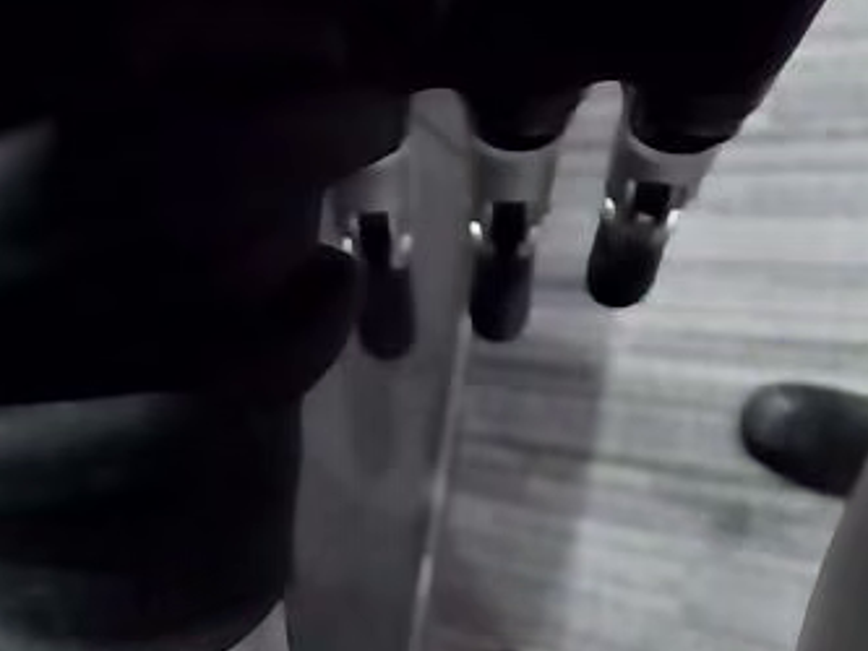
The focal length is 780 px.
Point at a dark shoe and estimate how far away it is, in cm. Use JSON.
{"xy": [809, 433], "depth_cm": 53.7}
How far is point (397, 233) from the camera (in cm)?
15.6
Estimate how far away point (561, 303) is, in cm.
63.3
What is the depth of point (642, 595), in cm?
59.7
